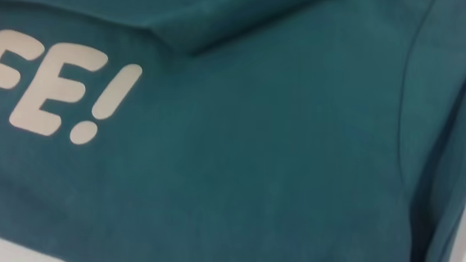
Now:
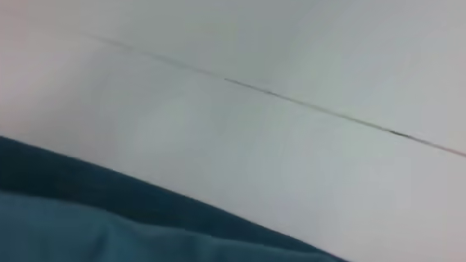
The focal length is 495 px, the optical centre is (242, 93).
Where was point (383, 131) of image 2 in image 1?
out of view
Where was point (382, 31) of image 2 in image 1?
out of view
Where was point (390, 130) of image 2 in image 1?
out of view
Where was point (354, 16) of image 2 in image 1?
out of view
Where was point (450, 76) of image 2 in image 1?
out of view
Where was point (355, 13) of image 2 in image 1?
out of view
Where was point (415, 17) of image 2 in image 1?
out of view
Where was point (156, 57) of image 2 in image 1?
out of view
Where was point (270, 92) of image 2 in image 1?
out of view
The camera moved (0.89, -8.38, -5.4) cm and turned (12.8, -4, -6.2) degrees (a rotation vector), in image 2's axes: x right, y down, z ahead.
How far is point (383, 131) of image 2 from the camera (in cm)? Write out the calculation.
Same point in image 1: out of view, so can't triangulate
Depth by eye ~ 38.2 cm
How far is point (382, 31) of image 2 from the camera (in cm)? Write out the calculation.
Same point in image 1: out of view, so can't triangulate
Depth by eye ~ 45.9 cm
